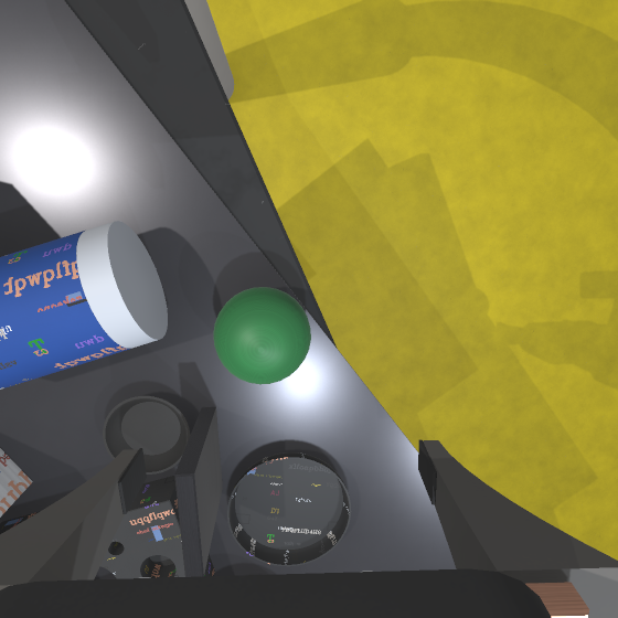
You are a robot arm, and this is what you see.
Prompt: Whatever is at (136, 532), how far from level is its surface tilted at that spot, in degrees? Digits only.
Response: 0

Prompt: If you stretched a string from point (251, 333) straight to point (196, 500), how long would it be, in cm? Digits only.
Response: 8

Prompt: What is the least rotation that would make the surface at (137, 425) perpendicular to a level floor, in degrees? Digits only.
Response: 90

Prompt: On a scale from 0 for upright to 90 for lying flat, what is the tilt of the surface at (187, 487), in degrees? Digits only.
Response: 90

